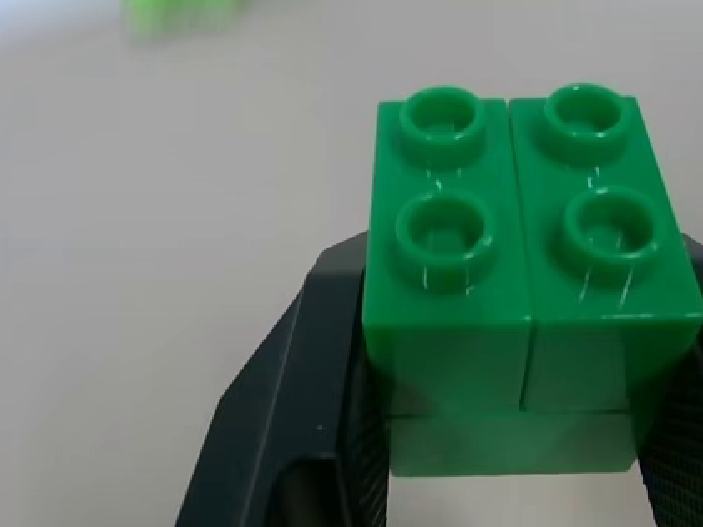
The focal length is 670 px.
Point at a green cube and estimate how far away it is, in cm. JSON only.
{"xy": [448, 311], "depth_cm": 6.4}
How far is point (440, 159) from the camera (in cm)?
7.4
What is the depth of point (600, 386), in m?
0.071
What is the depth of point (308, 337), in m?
0.068
